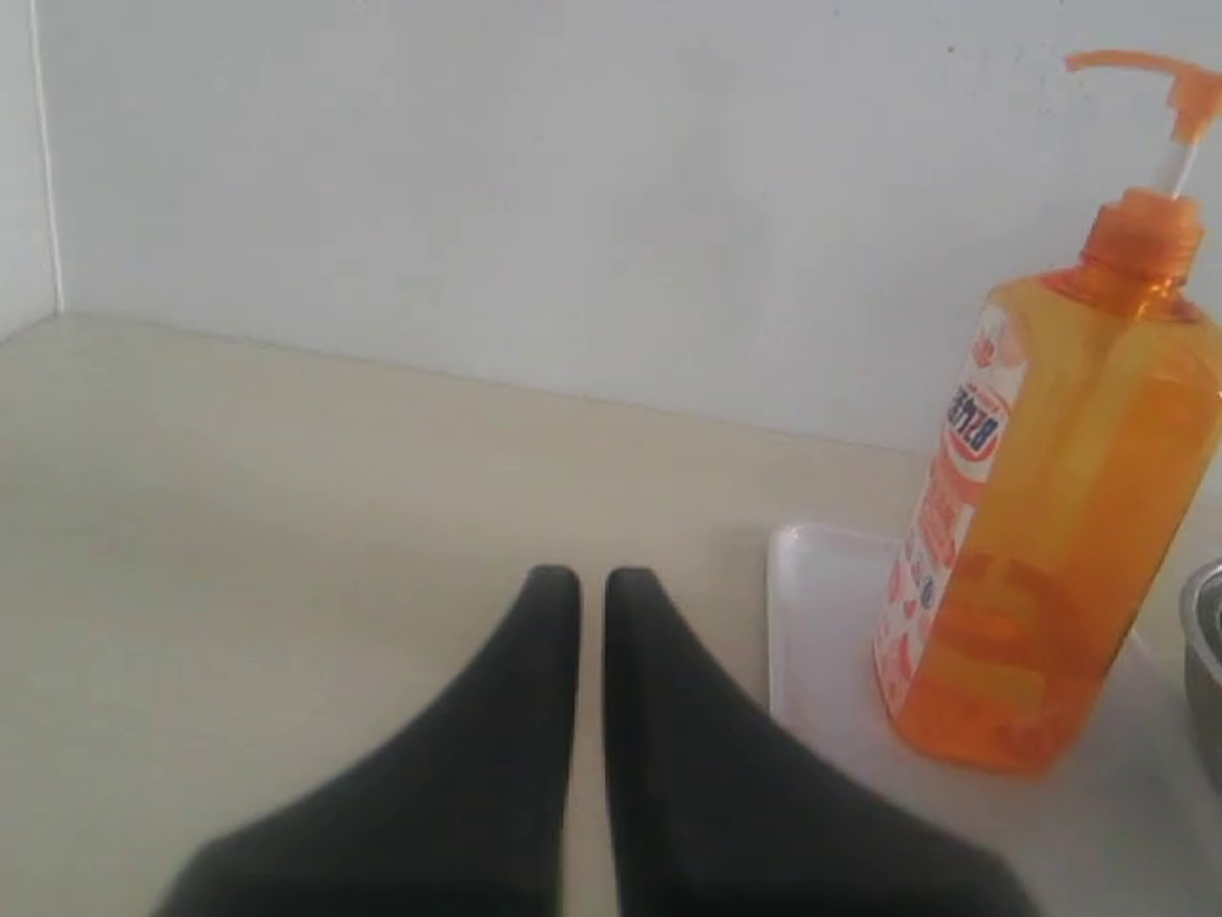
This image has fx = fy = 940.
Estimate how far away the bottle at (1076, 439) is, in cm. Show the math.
True size ~ 28.7 cm
Opposite edges: (965, 763), (1204, 71)
Apparent size = sqrt((1204 - 965)**2 + (763 - 71)**2) = 732 px
Depth = focal length * true size / apparent size = 940 * 28.7 / 732 = 36.9 cm
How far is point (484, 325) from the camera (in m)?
0.695
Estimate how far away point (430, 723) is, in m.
0.078
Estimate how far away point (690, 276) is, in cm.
66.5
